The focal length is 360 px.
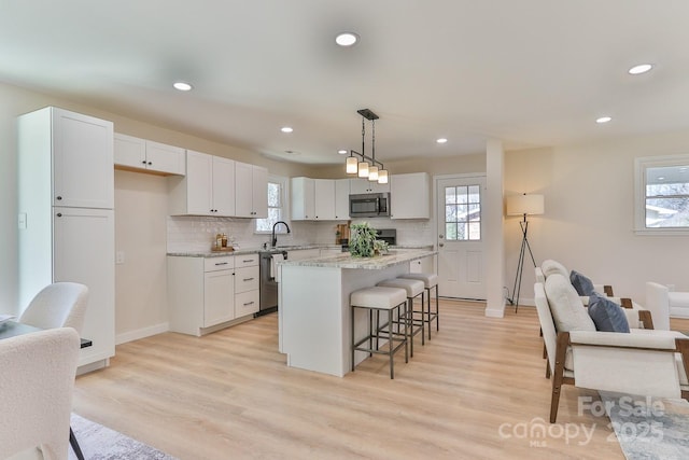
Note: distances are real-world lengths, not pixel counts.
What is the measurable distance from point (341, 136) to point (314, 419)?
11.2ft

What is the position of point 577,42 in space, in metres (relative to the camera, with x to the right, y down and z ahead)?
(1.52, -1.22, 2.36)

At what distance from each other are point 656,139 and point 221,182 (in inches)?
227

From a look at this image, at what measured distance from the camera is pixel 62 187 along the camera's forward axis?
290 cm

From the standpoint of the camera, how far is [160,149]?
398cm

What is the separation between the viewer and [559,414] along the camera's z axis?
231 cm

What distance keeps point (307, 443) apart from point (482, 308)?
4077mm

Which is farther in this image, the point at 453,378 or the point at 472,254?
the point at 472,254

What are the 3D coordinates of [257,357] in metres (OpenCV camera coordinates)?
(-0.82, 1.20, 3.42)

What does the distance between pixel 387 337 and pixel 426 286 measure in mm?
864

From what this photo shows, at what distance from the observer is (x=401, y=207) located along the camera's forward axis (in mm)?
6188

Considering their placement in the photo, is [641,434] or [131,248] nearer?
[641,434]

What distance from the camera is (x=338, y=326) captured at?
2.98 meters

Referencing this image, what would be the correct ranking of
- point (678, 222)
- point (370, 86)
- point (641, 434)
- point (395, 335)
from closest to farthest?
point (641, 434)
point (370, 86)
point (395, 335)
point (678, 222)

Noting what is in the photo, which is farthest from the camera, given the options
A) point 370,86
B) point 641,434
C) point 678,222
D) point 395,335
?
point 678,222

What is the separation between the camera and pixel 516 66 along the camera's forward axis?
2.71 metres

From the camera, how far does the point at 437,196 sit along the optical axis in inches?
247

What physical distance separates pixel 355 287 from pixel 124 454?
1945mm

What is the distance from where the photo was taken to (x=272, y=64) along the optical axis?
2.67 meters

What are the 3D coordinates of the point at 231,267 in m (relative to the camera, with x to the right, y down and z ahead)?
(-1.40, 0.47, 4.50)

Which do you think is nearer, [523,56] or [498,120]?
[523,56]

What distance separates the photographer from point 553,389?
7.18ft

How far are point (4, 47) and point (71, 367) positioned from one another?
250 cm
